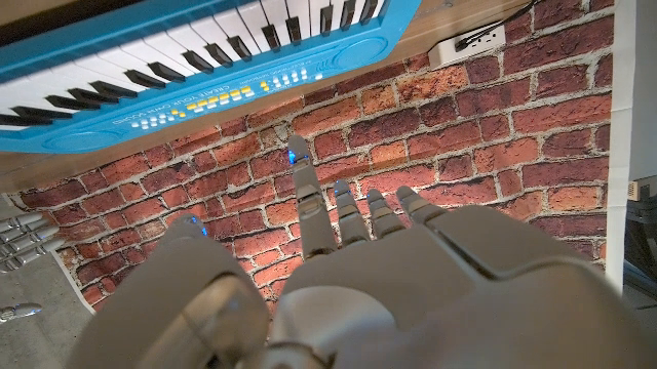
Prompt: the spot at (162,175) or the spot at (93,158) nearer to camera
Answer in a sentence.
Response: Depth-wise, of the spot at (162,175) and the spot at (93,158), the nearer is the spot at (93,158).

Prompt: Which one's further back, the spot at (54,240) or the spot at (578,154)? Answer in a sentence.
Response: Measured from the camera, the farther of the spot at (54,240) and the spot at (578,154) is the spot at (54,240).

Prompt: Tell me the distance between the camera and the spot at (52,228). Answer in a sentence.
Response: The distance between the lens and the spot at (52,228) is 80.1 cm.

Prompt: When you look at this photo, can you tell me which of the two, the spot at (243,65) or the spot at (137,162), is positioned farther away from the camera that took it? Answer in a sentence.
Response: Looking at the spot at (243,65) and the spot at (137,162), the one further back is the spot at (137,162).

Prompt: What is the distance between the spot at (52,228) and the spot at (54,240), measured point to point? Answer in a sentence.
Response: Between the spot at (52,228) and the spot at (54,240), the distance is 4.4 cm.

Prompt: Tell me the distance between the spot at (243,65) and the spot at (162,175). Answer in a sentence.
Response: Measured point to point, the spot at (243,65) and the spot at (162,175) are 69.9 cm apart.

